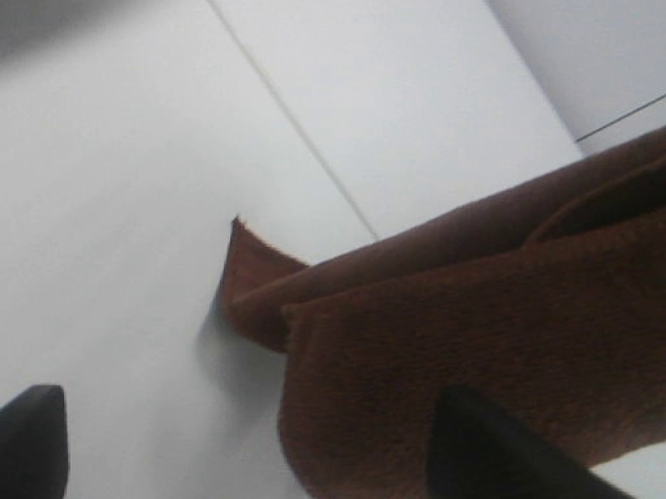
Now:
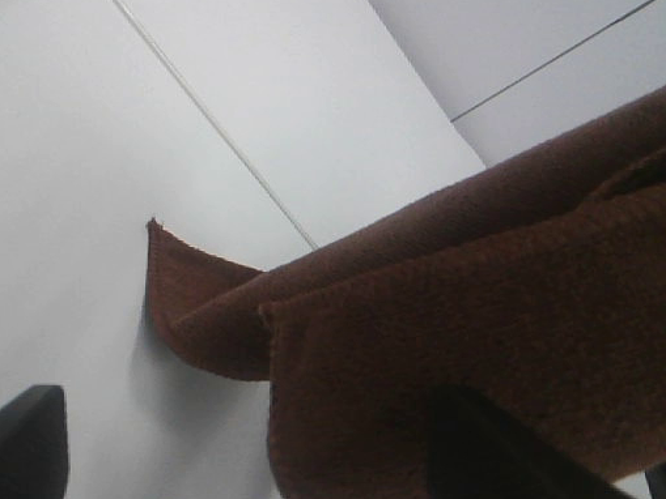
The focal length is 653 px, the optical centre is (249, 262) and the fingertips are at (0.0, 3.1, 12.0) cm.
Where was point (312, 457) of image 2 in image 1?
[310, 432]
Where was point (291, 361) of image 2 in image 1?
[300, 354]
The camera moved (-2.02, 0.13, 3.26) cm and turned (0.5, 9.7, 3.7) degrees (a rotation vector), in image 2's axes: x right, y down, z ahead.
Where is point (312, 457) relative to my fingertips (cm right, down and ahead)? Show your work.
Match in image 1: (310, 432)
Lens distortion: small
Without the rotation = (310, 432) rotated by (-0.5, -9.7, -3.7) degrees = (210, 437)
Disparity in x = 210 - 312 = -102 px
Pixels from centre = 210 - 249 = -39 px
Depth = (focal length * move right - pixels from centre * move ahead) / disparity = (653 * (-2.02) - (-39) * 3.26) / (-102) = (-1319.06 - (-127.14)) / (-102) = -1191.92 / (-102) = 11.7 cm
Right of the camera = (x - centre x) * depth / focal length = (312 - 249) * 11.7 / 653 = 1.1 cm
Down from the camera = (y - centre y) * depth / focal length = (457 - 262) * 11.7 / 653 = 3.5 cm
From the fingertips = (right, down, depth) - fingertips = (1.1, 3.5, 11.7) - (0.0, 3.1, 12.0) = (1.1, 0.4, -0.3) cm
Between the fingers? yes
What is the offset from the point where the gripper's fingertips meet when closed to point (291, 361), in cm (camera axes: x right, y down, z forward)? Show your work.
Match in image 1: (300, 354)
Lens distortion: small
Without the rotation = (300, 354) rotated by (-0.5, -9.7, -3.7) degrees = (195, 360)
Disparity in x = 195 - 291 = -96 px
Pixels from centre = 195 - 249 = -54 px
Depth = (focal length * move right - pixels from centre * move ahead) / disparity = (653 * (-2.02) - (-54) * 3.26) / (-96) = (-1319.06 - (-176.04)) / (-96) = -1143.02 / (-96) = 11.9 cm
Right of the camera = (x - centre x) * depth / focal length = (291 - 249) * 11.9 / 653 = 0.8 cm
Down from the camera = (y - centre y) * depth / focal length = (361 - 262) * 11.9 / 653 = 1.8 cm
From the fingertips = (right, down, depth) - fingertips = (0.8, 1.8, 11.9) - (0.0, 3.1, 12.0) = (0.8, -1.3, -0.1) cm
Between the fingers? maybe
